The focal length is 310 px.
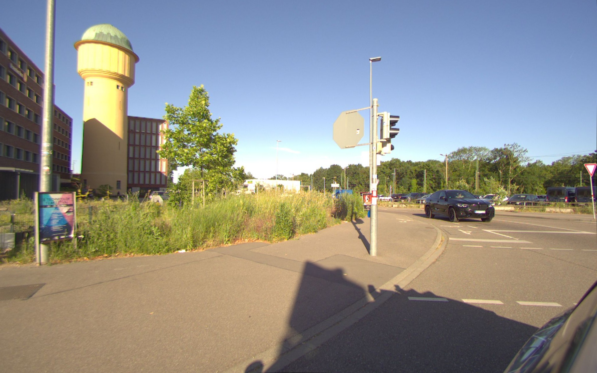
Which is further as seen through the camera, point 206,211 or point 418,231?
point 418,231

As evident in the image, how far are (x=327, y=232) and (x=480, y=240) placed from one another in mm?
4455

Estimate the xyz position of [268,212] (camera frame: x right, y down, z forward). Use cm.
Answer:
(-95, 106, 1142)

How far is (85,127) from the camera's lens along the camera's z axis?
66.6m

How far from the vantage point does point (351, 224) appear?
39.0 feet

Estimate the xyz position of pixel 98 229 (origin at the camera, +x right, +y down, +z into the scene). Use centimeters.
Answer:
(-416, 95, 655)

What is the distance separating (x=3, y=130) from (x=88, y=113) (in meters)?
30.1

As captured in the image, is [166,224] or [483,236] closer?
[166,224]

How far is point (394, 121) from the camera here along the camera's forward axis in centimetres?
684

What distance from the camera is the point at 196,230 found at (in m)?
7.60

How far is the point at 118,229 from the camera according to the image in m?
6.34

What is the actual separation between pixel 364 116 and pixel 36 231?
6.80 m

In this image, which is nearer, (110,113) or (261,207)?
(261,207)

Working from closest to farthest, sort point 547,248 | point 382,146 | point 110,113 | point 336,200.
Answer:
point 382,146, point 547,248, point 336,200, point 110,113

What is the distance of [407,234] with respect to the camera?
30.7 ft

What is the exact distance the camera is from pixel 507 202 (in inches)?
1171

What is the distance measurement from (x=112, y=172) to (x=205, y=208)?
7038 cm

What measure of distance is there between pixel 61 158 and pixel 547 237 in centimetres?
9522

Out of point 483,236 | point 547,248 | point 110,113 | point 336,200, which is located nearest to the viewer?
point 547,248

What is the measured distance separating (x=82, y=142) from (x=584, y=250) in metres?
80.3

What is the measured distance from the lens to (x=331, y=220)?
11.6 m

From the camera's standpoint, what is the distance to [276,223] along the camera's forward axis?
8.30 meters

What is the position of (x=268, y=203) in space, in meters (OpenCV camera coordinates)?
(-0.95, 0.72, 11.41)
